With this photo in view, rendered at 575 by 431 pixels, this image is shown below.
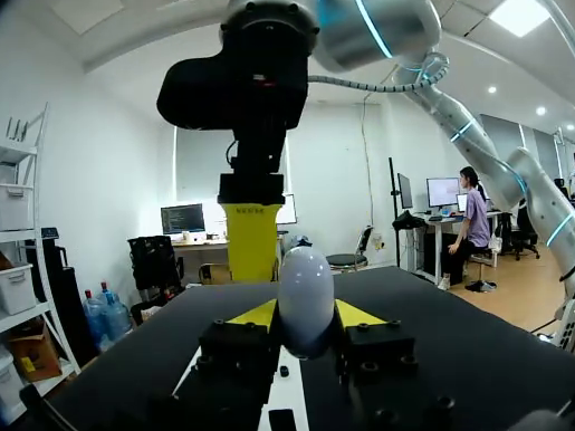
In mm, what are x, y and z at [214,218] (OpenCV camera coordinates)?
(-939, 37, 2945)

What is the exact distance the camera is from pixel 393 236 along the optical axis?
2955 millimetres

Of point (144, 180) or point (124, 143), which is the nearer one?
point (124, 143)

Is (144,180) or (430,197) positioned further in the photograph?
(144,180)

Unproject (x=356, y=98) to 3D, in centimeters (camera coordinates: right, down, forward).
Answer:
(95.4, -165.5, 293.2)

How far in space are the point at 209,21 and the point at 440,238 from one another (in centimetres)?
292.9

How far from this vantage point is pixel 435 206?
236.8 cm

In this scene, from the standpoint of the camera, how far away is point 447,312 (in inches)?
12.96

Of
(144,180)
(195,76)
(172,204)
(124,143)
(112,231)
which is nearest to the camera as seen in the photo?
(195,76)

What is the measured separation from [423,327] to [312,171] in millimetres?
2766

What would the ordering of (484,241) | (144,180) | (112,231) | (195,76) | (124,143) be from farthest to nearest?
(144,180), (124,143), (112,231), (484,241), (195,76)

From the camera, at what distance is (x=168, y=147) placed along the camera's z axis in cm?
299.3

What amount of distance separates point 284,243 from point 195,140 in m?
1.868

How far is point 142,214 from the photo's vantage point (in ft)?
8.507

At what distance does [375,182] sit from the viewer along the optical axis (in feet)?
9.736

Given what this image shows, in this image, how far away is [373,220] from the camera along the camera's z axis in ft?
9.707

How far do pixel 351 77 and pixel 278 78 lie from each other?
2.881 m

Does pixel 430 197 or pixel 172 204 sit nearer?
pixel 430 197

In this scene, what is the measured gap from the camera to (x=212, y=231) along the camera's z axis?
2.905m

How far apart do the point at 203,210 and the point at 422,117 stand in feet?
10.981

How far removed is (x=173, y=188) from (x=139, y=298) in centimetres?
154.5

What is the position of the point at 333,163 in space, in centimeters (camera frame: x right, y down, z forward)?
(58.9, -67.6, 296.6)

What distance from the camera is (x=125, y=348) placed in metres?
0.292
